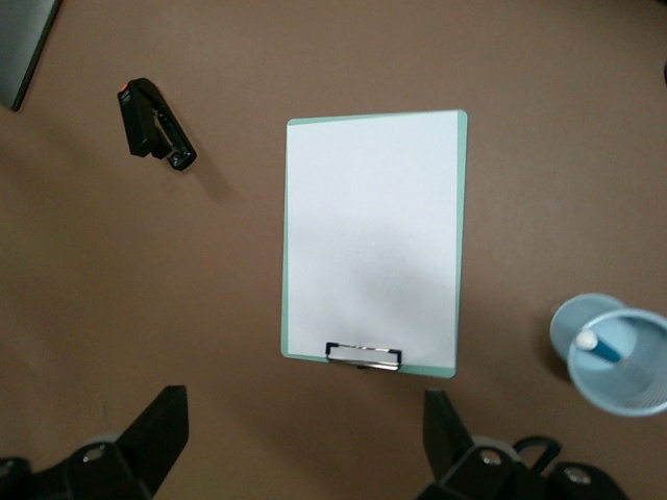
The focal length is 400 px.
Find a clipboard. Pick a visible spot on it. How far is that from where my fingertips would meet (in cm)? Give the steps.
Where the fingertips would meet: pixel (309, 398), depth ≈ 16.4 cm
Clipboard: pixel (376, 181), depth ≈ 48.8 cm
Ahead = object depth - fingertip depth = 48.8 - 16.4 = 32.4 cm
Right of the fingertips ≈ 6.0 cm
Down from the fingertips ≈ -14.5 cm
Distance = √(ahead² + right² + down²) = √(32.4² + 6.0² + (-14.5)²) = 36.0 cm
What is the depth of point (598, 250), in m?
0.42
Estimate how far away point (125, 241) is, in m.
0.61
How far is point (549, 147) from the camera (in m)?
0.43
